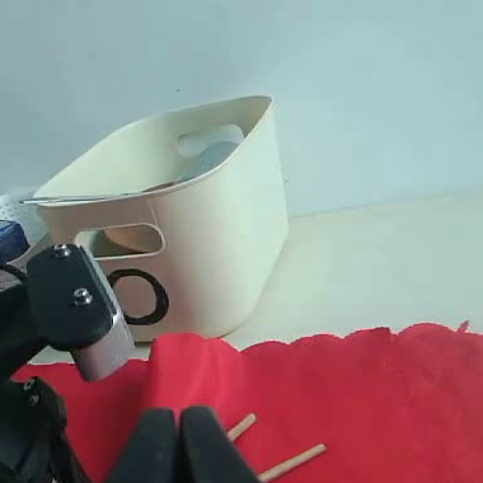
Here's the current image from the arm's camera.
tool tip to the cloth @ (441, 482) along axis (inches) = 6.9
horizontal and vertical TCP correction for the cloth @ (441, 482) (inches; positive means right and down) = [5.7, 5.6]
